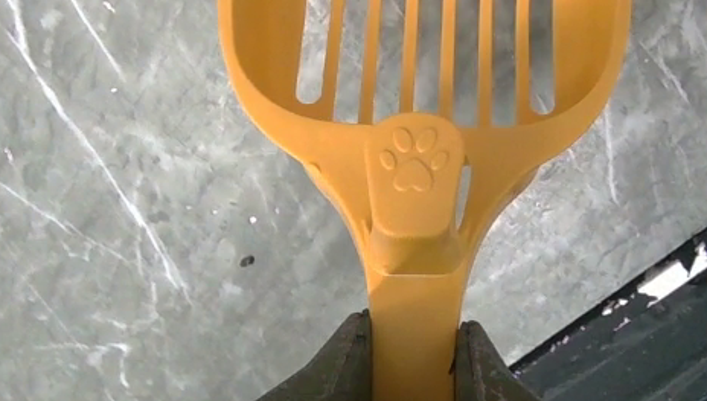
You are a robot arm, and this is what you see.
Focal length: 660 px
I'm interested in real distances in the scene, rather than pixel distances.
(1) Say how far the spot at (691, 110) is from the spot at (645, 252).
Solution: ~6 cm
(2) need distance the spot at (102, 398) to the spot at (468, 252)
Solution: approx 25 cm
(3) What's the distance to the spot at (691, 110) from the camera position?
Solution: The camera is 22 cm from the spot at (691, 110).
(4) distance from camera to the spot at (19, 320)?
Solution: Roughly 31 cm.
(5) Can you measure the spot at (19, 320) to the spot at (390, 139)?
Solution: Just about 26 cm.
(6) At what distance from the camera does the spot at (390, 139) appear?
Solution: Around 12 cm.
